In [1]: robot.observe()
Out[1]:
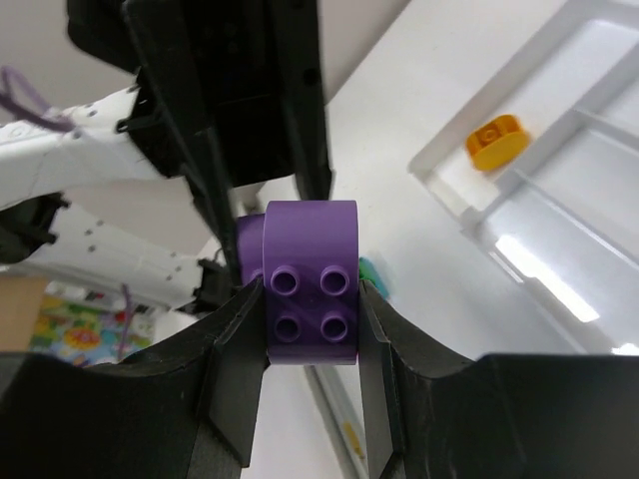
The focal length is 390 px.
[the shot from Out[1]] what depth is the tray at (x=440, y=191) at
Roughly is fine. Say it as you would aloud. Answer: Five hundred two millimetres
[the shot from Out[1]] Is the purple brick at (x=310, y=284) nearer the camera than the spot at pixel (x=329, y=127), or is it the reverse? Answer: The purple brick at (x=310, y=284)
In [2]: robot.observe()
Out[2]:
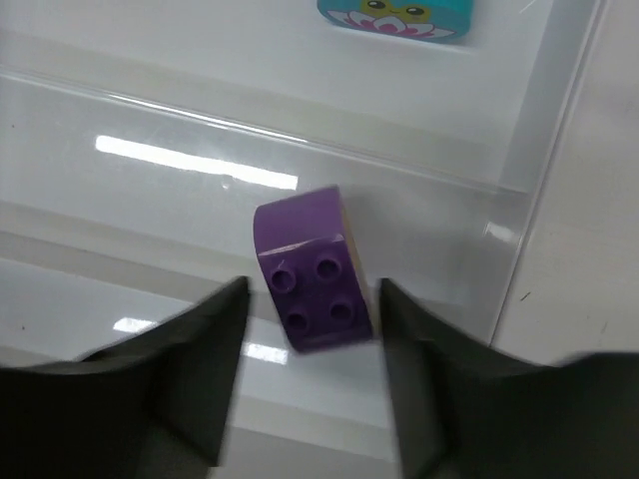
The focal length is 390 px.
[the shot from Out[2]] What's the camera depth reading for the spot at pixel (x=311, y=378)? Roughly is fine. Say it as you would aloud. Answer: Two hundred nine millimetres
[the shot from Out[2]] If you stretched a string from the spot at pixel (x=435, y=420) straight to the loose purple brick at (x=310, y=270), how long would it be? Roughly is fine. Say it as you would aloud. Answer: Seventy millimetres
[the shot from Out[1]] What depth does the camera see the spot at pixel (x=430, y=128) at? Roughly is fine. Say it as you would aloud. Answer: Five hundred fifty-eight millimetres
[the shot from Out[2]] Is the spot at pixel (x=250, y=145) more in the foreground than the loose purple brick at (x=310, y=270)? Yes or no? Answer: No
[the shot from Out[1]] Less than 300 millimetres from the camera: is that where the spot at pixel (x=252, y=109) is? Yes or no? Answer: Yes
